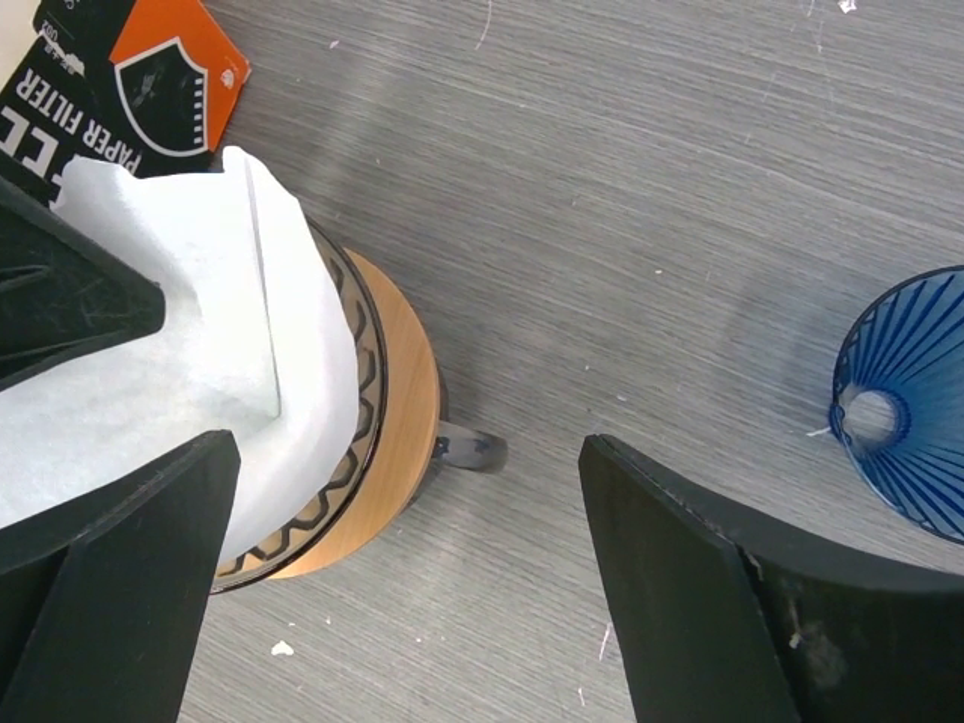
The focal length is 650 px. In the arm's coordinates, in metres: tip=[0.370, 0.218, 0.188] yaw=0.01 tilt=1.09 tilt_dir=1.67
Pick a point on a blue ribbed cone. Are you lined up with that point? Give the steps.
Blue ribbed cone: at (949, 360)
Going straight down, the gripper lands at: (447, 469)
Error right in the image ~ 0.186 m
Error up in the image ~ 0.040 m
Image right, in the arm's axes = (cos(yaw), sin(yaw)) = (cos(0.01), sin(0.01)) = (1.000, 0.010)
Image up, in the arm's axes = (-sin(yaw), cos(yaw)) = (-0.010, 1.000)
Move = error right * image right + error up * image up = 0.186 * (1.000, 0.010) + 0.040 * (-0.010, 1.000) = (0.186, 0.042) m
New position = tip + move = (0.370, 0.218) + (0.186, 0.042) = (0.556, 0.260) m
Distance to move = sqrt(0.186**2 + 0.042**2) = 0.191 m
Lined up (within 0.02 m)? 0.191 >= 0.02, so no
